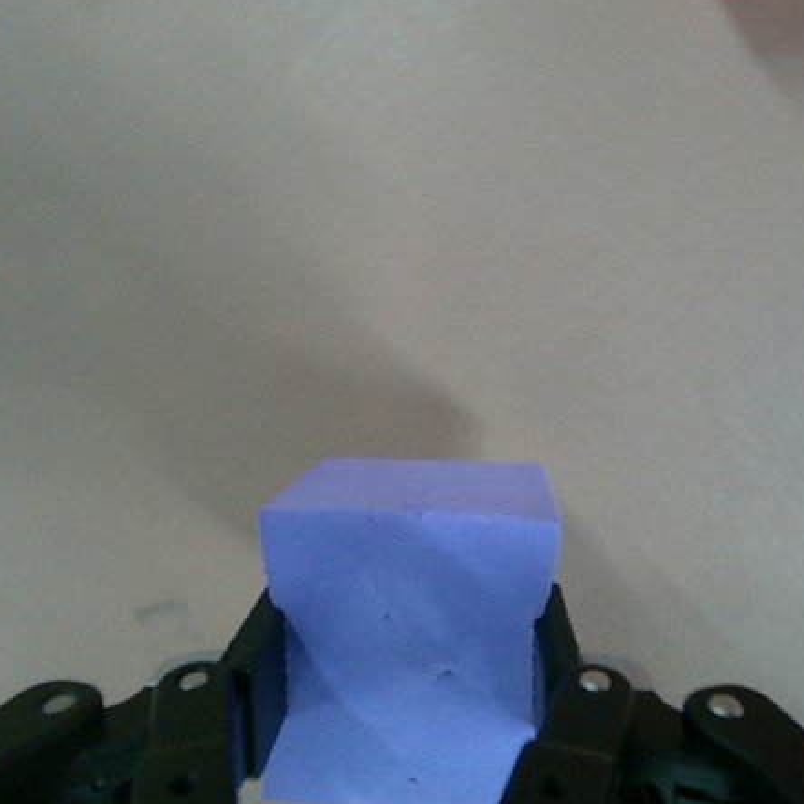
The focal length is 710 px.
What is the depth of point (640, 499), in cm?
23.6
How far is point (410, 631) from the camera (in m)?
0.135
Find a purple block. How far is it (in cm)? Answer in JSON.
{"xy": [408, 569], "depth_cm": 13.4}
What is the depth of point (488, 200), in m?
0.228
